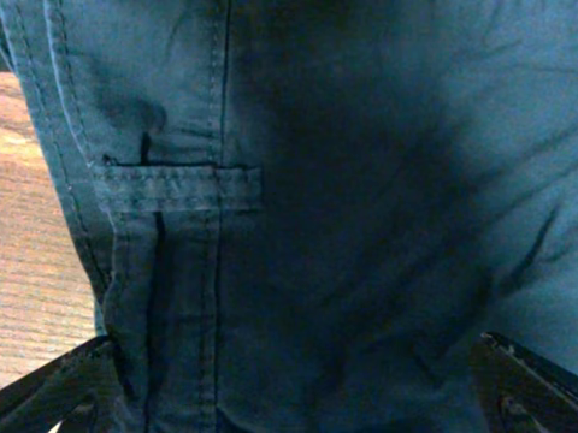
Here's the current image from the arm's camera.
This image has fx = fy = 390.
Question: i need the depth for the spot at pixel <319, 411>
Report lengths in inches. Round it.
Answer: 6 inches

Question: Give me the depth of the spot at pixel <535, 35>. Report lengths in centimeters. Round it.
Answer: 15 centimeters

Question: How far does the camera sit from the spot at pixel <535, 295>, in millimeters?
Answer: 154 millimeters

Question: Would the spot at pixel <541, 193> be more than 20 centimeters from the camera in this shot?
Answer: no

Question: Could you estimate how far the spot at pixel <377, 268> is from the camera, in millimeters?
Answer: 150 millimeters

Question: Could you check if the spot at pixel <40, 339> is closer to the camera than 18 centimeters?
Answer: yes

